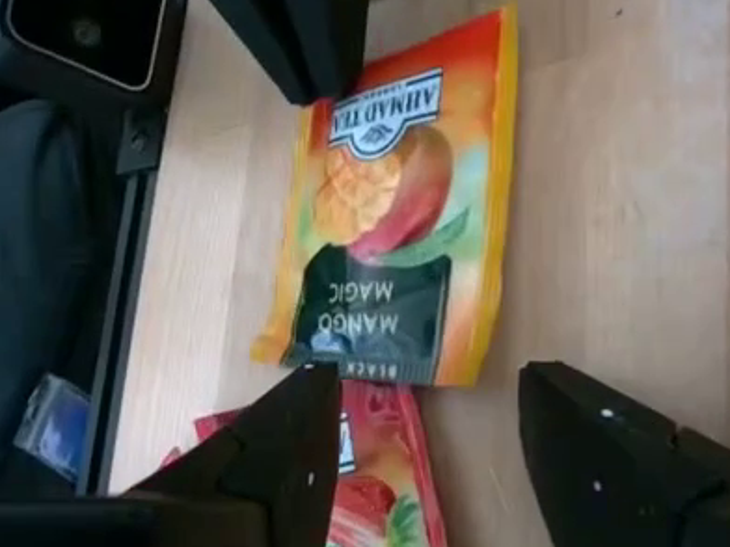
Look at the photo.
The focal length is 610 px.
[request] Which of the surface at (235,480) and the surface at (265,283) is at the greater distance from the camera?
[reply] the surface at (265,283)
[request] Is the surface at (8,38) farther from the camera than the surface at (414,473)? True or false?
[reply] true
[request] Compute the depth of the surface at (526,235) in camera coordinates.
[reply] around 107 millimeters
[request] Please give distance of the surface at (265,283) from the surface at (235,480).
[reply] around 85 millimeters
